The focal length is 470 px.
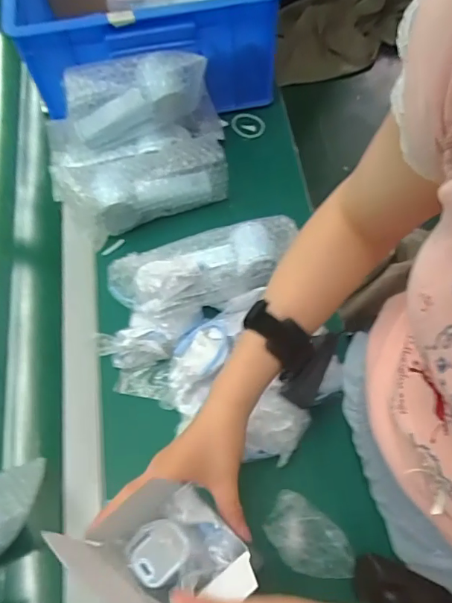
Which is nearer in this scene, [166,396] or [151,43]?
[166,396]

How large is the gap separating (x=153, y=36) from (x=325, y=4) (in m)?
1.750

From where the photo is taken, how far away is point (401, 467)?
32.8 centimetres

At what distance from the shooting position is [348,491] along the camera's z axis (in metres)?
0.484

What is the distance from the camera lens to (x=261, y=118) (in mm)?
743

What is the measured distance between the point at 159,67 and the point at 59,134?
0.569 ft

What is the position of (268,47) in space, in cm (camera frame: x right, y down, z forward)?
(5.8, -33.8, 68.0)

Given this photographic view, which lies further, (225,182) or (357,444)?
(225,182)

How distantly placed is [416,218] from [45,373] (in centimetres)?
51.0

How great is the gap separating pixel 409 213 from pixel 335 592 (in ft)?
1.174

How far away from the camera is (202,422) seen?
0.367m

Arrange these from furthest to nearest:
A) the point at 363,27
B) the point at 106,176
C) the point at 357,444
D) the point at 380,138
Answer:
the point at 363,27
the point at 106,176
the point at 357,444
the point at 380,138

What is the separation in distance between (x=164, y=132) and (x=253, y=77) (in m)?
0.168

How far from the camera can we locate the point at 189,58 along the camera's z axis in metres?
0.598

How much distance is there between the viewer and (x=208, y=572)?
0.306m

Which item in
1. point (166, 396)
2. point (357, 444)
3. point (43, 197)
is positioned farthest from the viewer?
point (43, 197)

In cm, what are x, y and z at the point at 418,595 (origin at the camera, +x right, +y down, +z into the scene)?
(12.7, 19.5, 29.3)

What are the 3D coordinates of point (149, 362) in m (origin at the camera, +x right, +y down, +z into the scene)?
(-0.091, 0.075, 0.558)

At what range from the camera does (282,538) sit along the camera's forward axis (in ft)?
1.465

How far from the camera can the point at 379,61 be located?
202.7 centimetres

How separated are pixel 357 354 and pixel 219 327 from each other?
0.502 ft

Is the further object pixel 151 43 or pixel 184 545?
pixel 151 43

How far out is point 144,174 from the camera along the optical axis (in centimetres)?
60.5
